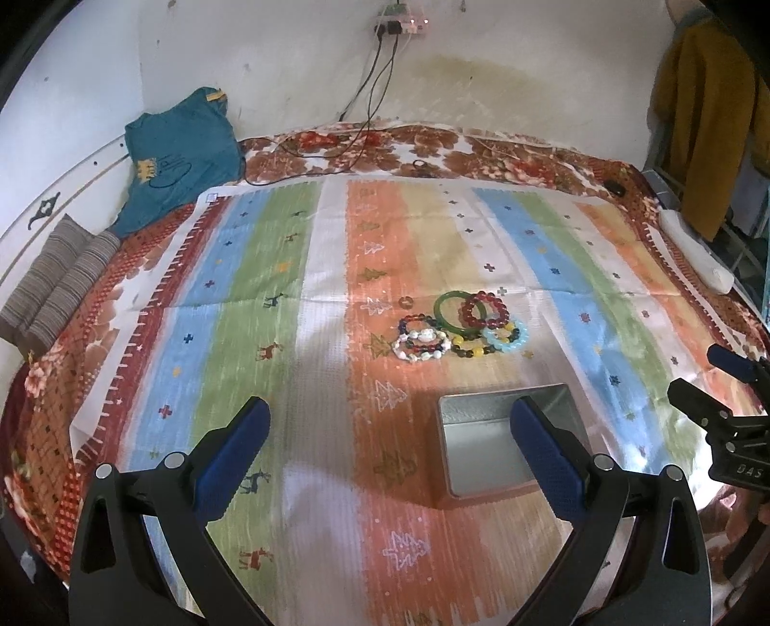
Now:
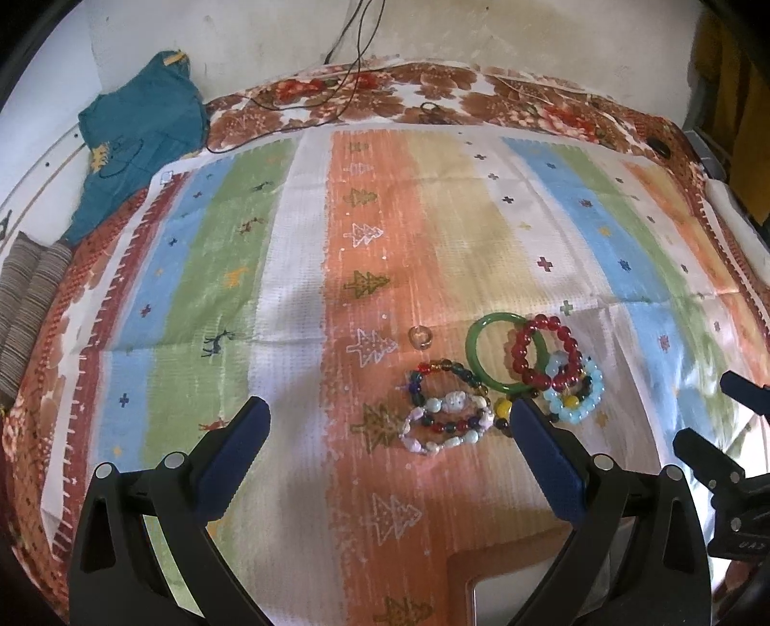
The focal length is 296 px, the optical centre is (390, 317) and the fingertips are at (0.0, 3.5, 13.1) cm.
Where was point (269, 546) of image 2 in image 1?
[303, 411]
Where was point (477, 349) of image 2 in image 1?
[440, 309]
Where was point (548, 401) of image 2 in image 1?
[486, 338]
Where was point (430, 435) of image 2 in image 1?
[411, 351]
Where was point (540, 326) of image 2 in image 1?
[481, 298]
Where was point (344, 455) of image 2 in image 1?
[358, 359]
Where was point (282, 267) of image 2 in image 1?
[318, 262]
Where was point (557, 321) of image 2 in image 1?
[493, 296]
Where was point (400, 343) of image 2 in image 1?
[394, 305]
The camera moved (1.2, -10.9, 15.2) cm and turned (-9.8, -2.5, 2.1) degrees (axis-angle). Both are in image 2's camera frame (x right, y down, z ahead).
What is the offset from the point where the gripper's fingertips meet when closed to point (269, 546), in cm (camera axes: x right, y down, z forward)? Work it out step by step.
In image 1: (303, 411)
Lens distortion: too large to triangulate
Estimated depth ≈ 15.2 cm
Right of the camera ≈ -8.7 cm
Down from the camera ≈ 16.5 cm
Offset = (right, down, depth) - fingertips = (-8.7, 16.5, 15.2) - (0.0, 3.5, 13.1) = (-8.7, 13.0, 2.1) cm
Between the fingers? no
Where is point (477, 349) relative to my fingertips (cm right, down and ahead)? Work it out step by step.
In image 1: (440, 309)
Lens distortion: small
Corrected for the turn = (440, 309) rotated by (9.8, 2.5, -2.1) degrees = (453, 255)
Disparity in y = 255 - 349 = -94 px
Pixels from centre = 255 - 317 = -62 px
Depth = (focal length · move down - pixels from centre · move ahead) / disparity = (296 · (-10.9) - (-62) · 15.2) / (-94) = (-3226.4 - (-942.4)) / (-94) = -2284 / (-94) = 24.3 cm
Right of the camera ≈ 7.4 cm
Down from the camera ≈ 2.7 cm
Offset = (right, down, depth) - fingertips = (7.4, 2.7, 24.3) - (0.0, 3.5, 13.1) = (7.4, -0.8, 11.2) cm
Between the fingers? no
